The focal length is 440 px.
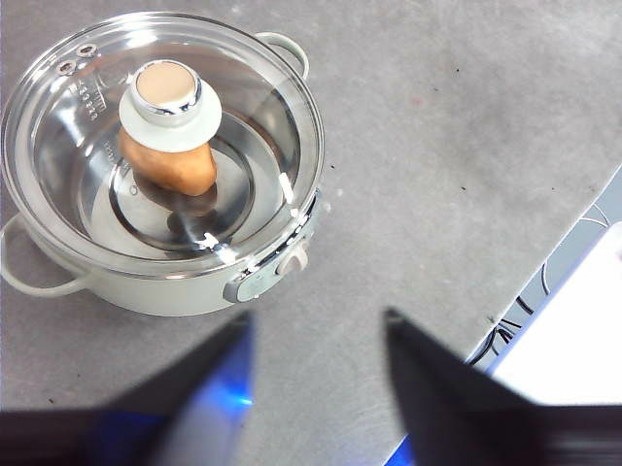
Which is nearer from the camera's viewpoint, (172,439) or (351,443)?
(172,439)

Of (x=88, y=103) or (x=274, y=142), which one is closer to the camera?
(x=88, y=103)

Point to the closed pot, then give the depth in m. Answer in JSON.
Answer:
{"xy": [176, 282], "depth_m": 0.318}

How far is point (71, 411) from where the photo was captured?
0.186 ft

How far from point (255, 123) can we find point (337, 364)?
254mm

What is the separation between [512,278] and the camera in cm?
50.6

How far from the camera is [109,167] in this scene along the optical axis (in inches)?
16.61

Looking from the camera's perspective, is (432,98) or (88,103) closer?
(88,103)

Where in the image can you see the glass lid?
[242, 127]

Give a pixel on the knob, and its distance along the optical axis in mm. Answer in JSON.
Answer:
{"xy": [167, 97], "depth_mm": 300}

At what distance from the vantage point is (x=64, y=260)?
32.1 centimetres

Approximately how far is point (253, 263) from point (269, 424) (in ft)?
0.558

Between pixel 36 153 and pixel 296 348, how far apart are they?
27.9cm

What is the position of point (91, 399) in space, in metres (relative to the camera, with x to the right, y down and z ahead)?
(-0.201, 0.148, 0.395)

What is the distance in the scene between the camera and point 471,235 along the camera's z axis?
521mm

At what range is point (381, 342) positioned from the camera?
45.6 centimetres

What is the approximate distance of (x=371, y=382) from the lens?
439 millimetres

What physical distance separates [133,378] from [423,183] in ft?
1.240

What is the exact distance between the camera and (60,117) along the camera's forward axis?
0.353 m

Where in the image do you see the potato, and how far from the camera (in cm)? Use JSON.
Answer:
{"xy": [176, 167], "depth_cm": 36.2}

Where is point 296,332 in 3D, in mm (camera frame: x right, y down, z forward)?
(-21, 100, 446)
